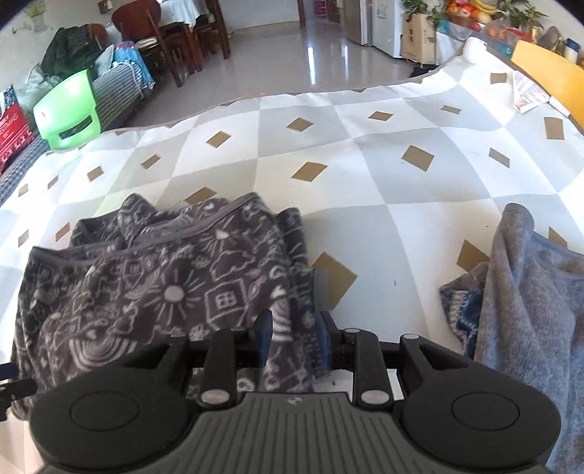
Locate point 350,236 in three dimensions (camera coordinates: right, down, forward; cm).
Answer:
(5.9, -1.7, 28.3)

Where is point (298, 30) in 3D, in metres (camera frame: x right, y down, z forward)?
(0.057, -2.976, 2.724)

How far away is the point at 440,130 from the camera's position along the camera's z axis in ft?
1.331

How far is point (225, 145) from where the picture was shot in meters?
0.494

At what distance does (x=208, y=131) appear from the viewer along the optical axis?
539mm

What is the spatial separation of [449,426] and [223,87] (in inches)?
74.28

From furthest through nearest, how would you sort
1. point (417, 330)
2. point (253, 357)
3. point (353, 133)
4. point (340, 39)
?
point (340, 39) → point (353, 133) → point (417, 330) → point (253, 357)

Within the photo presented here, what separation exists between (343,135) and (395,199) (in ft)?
0.673

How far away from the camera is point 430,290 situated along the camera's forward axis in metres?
0.238

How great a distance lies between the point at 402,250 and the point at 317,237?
0.091 m

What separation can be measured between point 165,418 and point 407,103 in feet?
2.195

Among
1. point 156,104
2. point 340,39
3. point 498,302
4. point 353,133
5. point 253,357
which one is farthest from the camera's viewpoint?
point 340,39

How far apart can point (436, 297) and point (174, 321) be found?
0.780ft

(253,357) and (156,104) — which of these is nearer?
(253,357)

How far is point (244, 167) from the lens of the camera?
43.8cm

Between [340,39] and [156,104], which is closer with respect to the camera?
[156,104]

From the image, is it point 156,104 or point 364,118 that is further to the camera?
point 156,104

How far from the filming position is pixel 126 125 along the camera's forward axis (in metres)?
1.292

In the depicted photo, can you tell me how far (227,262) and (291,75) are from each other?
5.737ft

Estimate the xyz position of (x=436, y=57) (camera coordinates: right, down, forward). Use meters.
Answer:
(0.912, -1.255, 1.225)

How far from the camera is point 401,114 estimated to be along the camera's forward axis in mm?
481

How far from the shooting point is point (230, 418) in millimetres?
50

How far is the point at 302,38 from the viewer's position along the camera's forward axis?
7.638ft
